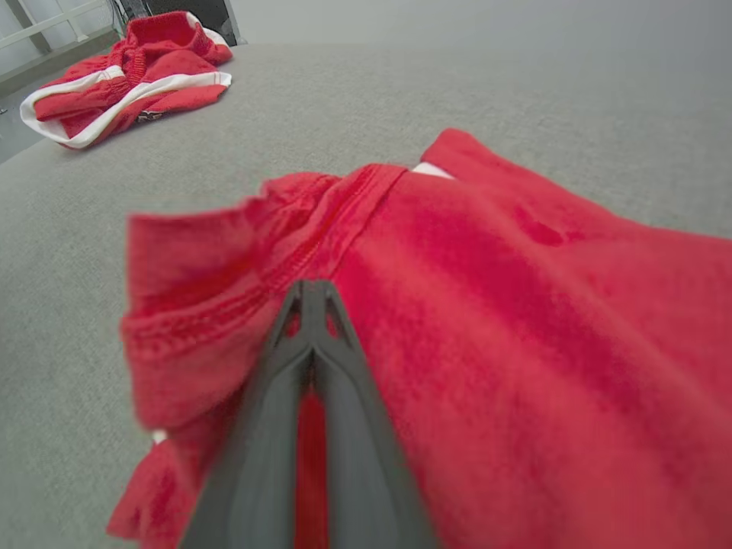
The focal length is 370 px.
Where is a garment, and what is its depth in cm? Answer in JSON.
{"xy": [156, 77], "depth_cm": 34.2}
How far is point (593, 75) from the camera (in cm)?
23.9
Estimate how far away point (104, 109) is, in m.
0.33
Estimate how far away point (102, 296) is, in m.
0.19
